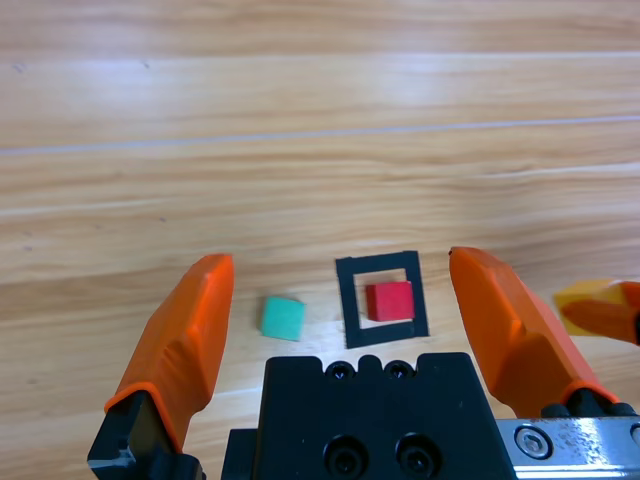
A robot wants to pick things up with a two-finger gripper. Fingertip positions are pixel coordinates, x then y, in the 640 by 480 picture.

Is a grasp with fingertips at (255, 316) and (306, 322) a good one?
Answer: Yes

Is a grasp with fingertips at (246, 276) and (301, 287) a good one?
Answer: No

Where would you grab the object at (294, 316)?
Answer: [[253, 313], [309, 321]]

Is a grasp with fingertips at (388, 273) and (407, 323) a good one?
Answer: Yes

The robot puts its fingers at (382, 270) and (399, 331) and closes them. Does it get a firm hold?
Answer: Yes

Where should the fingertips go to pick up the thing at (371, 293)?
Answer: [[380, 331], [391, 271]]

